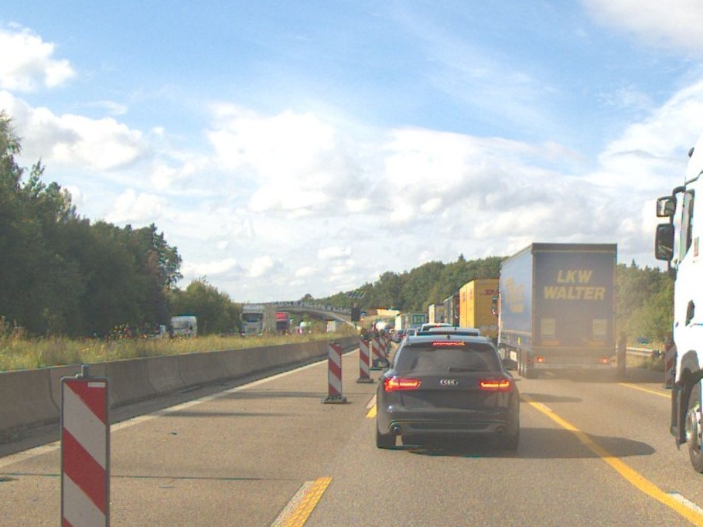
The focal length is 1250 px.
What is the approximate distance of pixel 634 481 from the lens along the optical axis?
1255 centimetres

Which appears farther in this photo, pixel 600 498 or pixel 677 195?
pixel 677 195

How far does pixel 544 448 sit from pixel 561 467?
2.38m

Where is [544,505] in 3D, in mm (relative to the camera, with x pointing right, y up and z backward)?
(1696, -2030, -10817)

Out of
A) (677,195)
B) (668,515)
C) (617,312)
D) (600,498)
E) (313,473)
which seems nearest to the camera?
(668,515)

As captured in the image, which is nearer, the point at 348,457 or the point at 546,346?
the point at 348,457

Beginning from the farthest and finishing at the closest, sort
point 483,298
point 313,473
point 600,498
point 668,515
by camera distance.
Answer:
1. point 483,298
2. point 313,473
3. point 600,498
4. point 668,515

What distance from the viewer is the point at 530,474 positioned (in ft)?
43.0

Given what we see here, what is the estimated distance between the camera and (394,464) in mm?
14106

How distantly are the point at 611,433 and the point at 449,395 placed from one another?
4.33 m

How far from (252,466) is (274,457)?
3.15ft

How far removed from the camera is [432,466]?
48.6 feet

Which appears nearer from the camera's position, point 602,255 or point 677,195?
point 677,195

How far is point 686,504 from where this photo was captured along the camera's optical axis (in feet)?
35.5

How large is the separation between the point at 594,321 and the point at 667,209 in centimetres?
2330

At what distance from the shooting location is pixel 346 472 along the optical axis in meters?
13.2

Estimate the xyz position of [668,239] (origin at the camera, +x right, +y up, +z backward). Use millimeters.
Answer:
(3676, 270, -14280)

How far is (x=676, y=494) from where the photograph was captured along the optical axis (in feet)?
37.8

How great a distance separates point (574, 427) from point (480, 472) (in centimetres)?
640

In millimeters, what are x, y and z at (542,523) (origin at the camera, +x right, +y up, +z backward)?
(1540, -1996, -9912)

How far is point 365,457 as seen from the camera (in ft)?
48.9

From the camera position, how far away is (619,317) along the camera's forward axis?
121ft

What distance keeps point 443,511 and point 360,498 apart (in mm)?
959
